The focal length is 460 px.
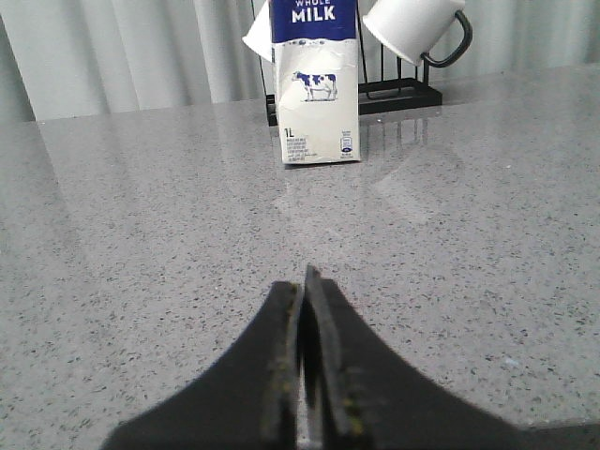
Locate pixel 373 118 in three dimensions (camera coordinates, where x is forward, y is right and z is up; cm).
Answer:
(56.6, 8.9, 10.7)

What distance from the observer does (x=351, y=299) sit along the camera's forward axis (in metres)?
0.25

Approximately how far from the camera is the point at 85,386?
0.684 feet

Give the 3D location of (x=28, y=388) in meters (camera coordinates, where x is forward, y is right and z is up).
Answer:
(0.211, -0.123, -0.082)

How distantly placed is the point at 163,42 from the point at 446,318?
0.63 metres

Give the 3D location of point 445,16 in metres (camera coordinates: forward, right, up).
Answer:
(0.522, 0.163, 0.213)

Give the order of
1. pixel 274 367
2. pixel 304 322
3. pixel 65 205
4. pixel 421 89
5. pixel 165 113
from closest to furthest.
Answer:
pixel 274 367 < pixel 304 322 < pixel 65 205 < pixel 421 89 < pixel 165 113

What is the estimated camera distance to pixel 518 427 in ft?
0.56

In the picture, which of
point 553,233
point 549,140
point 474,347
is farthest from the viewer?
point 549,140

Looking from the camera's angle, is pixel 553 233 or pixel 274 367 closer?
pixel 274 367

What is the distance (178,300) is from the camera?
0.855ft

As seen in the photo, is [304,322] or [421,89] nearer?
[304,322]

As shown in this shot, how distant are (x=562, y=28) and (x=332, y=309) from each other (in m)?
0.78

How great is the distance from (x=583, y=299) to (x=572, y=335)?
3.0 cm

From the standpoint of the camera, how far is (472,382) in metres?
0.19

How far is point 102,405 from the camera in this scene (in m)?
0.20

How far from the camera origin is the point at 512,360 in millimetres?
198

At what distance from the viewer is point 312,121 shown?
0.41 m

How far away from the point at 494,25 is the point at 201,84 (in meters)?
0.46

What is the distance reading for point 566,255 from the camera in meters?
0.27

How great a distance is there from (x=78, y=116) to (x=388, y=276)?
65.0cm

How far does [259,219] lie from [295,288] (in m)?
0.24
